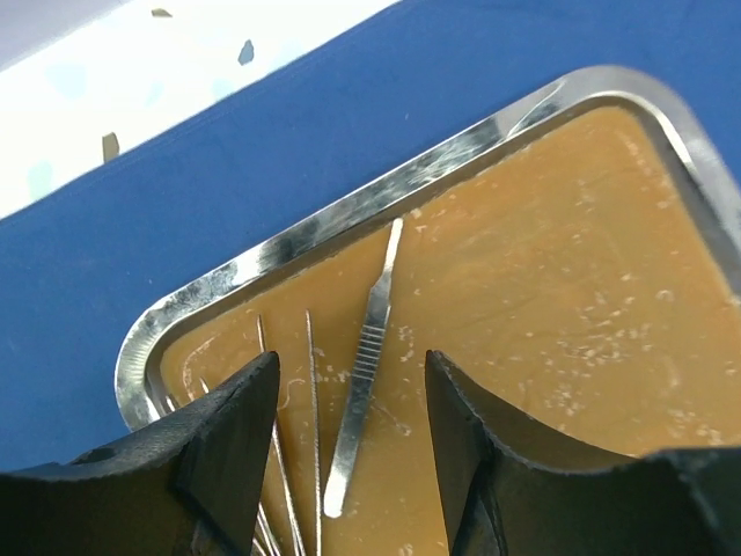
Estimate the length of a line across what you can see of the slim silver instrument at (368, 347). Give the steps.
Real size ≈ 12.9 cm
Opposite edges: (331, 517), (398, 217)
Size in the image = √((398 - 331)² + (517 - 217)²) = 307 px
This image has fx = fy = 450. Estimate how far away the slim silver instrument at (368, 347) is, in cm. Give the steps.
Distance from the camera = focal length × real size / size in the image = 450 × 12.9 / 307 = 18.9 cm
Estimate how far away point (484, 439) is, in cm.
7.8
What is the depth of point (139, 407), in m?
0.181
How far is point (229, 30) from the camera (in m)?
0.198
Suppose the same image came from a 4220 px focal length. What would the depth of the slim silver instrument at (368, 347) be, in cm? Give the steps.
Distance from the camera = focal length × real size / size in the image = 4220 × 12.9 / 307 = 177.3 cm
